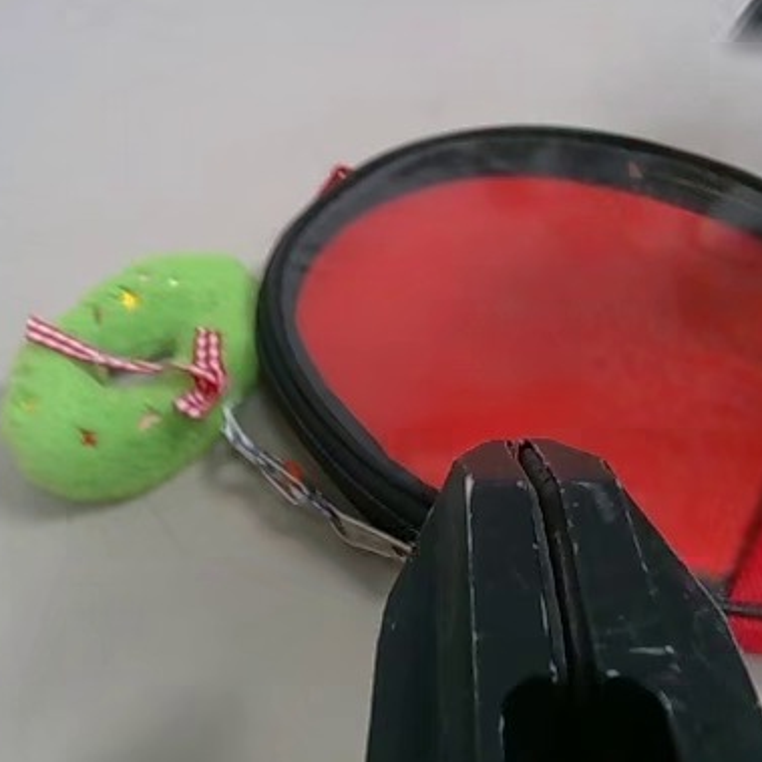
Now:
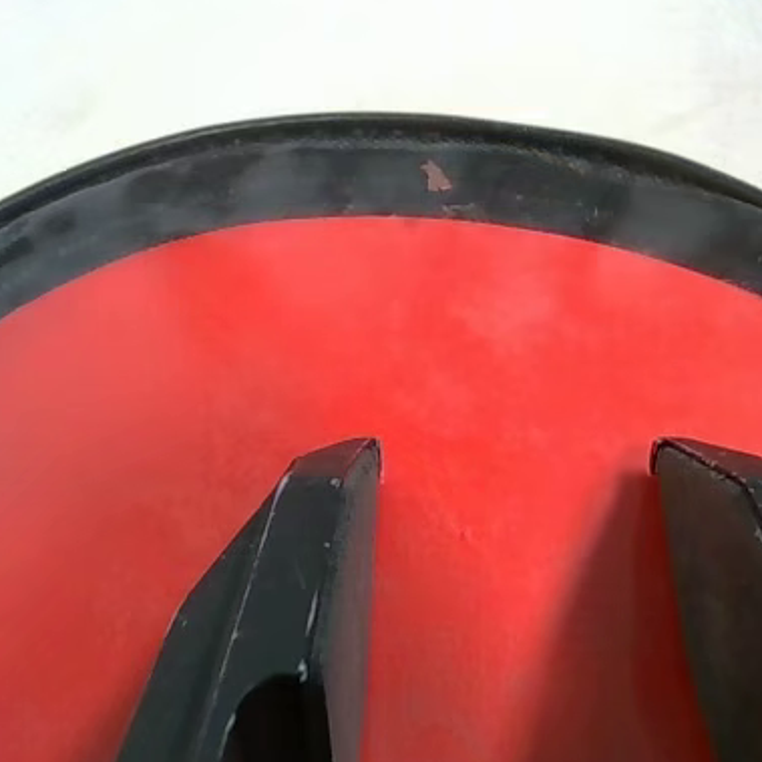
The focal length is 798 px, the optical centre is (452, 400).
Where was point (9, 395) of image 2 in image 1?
[444, 210]
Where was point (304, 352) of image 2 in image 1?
[582, 228]
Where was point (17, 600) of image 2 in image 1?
[446, 280]
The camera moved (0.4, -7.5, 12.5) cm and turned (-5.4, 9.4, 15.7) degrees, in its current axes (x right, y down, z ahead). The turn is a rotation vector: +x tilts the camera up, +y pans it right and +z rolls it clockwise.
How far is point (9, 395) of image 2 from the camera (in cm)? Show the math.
Match in image 1: (444, 210)
Lens distortion: small
Corrected for the turn = (444, 210) rotated by (5.4, -9.4, -15.7) degrees = (246, 153)
Shift in y = 153 - 395 = -242 px
Pixels from centre = 153 - 400 = -247 px
Depth = (focal length * move down - pixels from centre * move ahead) / shift = (798 * (-7.5) - (-247) * 12.5) / (-242) = (-5985 - (-3087.5)) / (-242) = -2897.5 / (-242) = 12.0 cm
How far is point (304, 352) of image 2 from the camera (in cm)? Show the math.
Match in image 1: (582, 228)
Lens distortion: small
Corrected for the turn = (582, 228) rotated by (5.4, -9.4, -15.7) degrees = (391, 138)
Shift in y = 138 - 352 = -214 px
Pixels from centre = 138 - 400 = -262 px
Depth = (focal length * move down - pixels from centre * move ahead) / shift = (798 * (-7.5) - (-262) * 12.5) / (-214) = (-5985 - (-3275)) / (-214) = -2710 / (-214) = 12.7 cm
